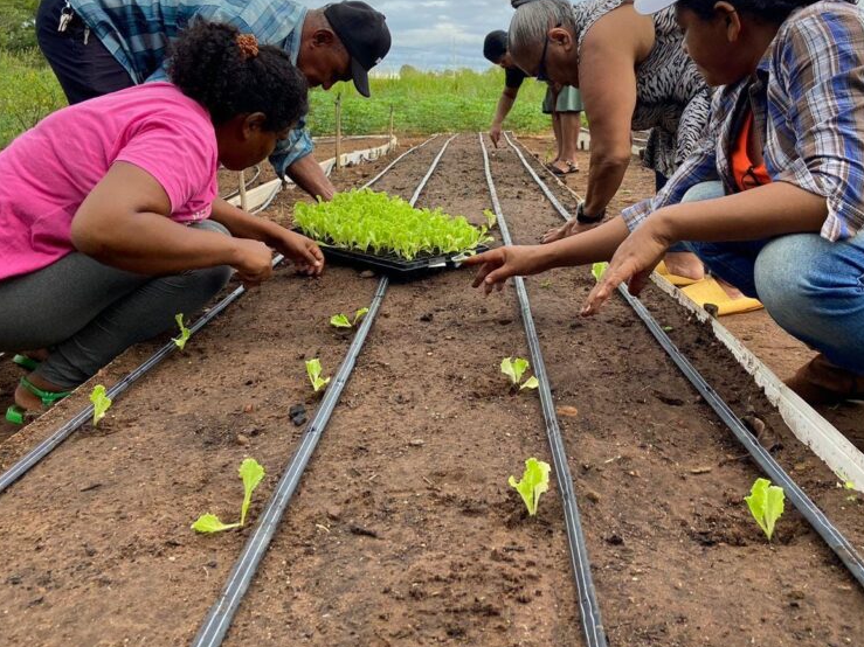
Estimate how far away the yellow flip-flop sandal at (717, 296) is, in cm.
328.9
